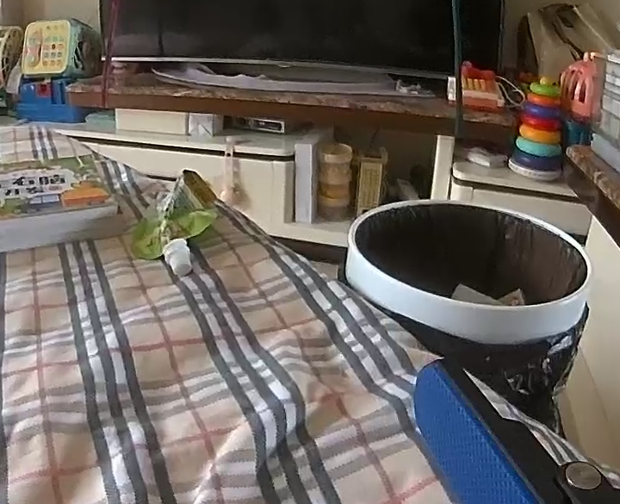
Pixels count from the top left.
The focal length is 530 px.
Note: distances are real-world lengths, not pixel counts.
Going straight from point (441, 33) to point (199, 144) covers 0.72 meters.
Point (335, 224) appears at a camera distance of 1.41 meters.
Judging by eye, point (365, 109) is 1.26 meters from the camera.
